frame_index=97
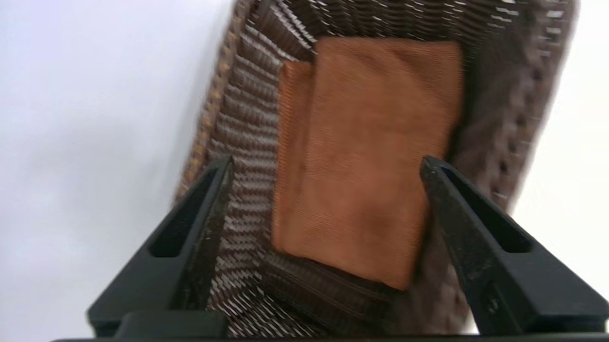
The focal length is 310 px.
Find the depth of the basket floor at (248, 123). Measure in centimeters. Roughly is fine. 25 cm.
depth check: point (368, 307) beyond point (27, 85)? No.
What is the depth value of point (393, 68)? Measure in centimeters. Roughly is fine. 22 cm.
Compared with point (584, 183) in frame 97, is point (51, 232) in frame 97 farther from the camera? Yes.
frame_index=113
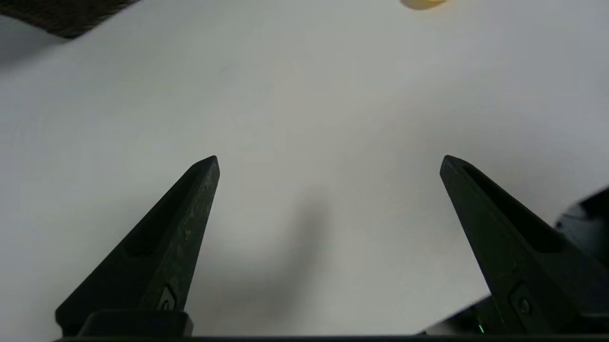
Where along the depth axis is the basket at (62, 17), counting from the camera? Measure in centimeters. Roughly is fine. 28 cm.
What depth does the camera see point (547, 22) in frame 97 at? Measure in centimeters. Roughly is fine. 14 cm.
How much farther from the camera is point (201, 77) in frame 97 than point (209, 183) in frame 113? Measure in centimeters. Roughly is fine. 21 cm.
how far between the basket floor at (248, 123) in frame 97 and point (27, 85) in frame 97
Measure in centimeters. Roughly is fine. 29 cm.
